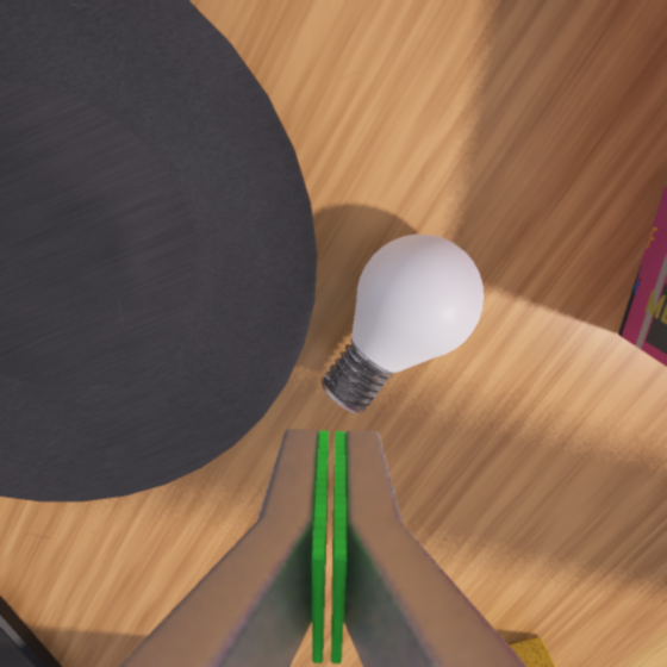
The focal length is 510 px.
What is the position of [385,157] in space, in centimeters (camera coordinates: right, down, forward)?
(1.5, -5.1, 14.5)

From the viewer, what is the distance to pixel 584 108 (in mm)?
144

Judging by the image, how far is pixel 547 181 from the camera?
0.151 metres

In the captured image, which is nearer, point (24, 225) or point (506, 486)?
point (24, 225)

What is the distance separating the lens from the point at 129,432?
6.33 inches

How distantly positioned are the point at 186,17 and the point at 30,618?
226 mm

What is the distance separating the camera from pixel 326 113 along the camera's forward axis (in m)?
0.140

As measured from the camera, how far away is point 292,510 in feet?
0.233

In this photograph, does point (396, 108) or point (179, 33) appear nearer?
point (179, 33)

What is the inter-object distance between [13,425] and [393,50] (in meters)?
0.158

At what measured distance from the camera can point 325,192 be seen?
0.148 meters

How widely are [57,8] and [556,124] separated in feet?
0.431

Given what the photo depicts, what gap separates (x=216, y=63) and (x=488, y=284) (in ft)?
0.331

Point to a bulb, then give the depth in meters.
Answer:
[405, 316], 0.128 meters

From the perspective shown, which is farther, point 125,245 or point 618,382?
point 618,382

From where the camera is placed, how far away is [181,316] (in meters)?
0.155

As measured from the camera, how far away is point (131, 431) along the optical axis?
161mm

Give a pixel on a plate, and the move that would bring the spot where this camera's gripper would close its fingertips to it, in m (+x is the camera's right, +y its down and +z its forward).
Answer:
[139, 248], offset (-0.056, -0.052, 0.053)

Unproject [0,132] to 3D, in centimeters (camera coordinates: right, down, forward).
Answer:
(-8.7, -5.3, 13.2)
